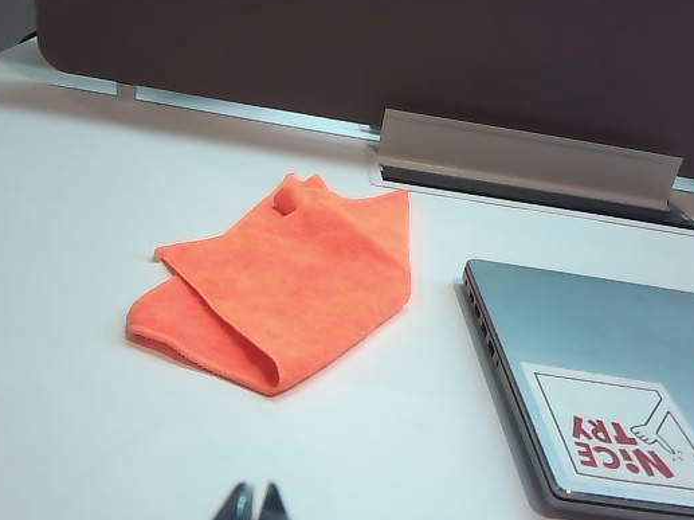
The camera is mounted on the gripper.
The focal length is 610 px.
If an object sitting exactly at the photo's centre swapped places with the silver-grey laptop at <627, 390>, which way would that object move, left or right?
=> right
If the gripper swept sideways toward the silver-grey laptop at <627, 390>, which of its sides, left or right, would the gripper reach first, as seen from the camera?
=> left
